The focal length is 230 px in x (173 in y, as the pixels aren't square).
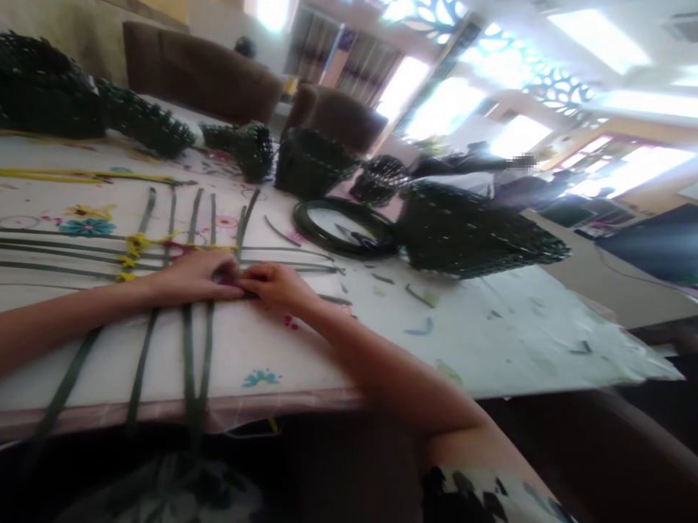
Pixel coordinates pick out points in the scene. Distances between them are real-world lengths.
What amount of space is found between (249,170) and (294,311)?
1.772 feet

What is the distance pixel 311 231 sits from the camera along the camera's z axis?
485mm

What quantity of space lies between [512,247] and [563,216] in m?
2.456

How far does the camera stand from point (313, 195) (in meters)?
0.611

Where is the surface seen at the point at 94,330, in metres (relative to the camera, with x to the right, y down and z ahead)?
(-0.245, 0.090, 0.166)

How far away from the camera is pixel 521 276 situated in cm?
87.4

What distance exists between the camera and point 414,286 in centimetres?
53.7

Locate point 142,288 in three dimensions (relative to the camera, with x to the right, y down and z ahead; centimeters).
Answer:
(-19.7, 3.4, 17.8)

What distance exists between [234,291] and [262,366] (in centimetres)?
12.4

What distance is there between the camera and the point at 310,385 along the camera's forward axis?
24.9 centimetres

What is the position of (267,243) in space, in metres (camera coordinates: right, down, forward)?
(-0.151, -0.047, 0.406)

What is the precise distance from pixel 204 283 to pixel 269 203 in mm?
378

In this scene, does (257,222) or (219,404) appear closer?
(219,404)

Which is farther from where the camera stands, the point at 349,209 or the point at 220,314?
the point at 349,209

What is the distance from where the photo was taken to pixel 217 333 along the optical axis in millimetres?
232

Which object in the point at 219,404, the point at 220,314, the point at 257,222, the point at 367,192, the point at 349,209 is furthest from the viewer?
the point at 367,192

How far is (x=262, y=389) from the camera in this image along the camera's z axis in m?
0.219

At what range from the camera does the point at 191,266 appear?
22.7cm

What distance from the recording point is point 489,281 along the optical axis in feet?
2.386

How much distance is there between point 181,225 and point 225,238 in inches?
3.25

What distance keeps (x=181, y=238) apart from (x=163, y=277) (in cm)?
16.9

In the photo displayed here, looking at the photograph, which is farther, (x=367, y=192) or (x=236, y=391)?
(x=367, y=192)

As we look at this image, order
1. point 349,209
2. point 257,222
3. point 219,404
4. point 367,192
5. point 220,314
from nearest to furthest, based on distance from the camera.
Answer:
point 219,404, point 220,314, point 257,222, point 349,209, point 367,192
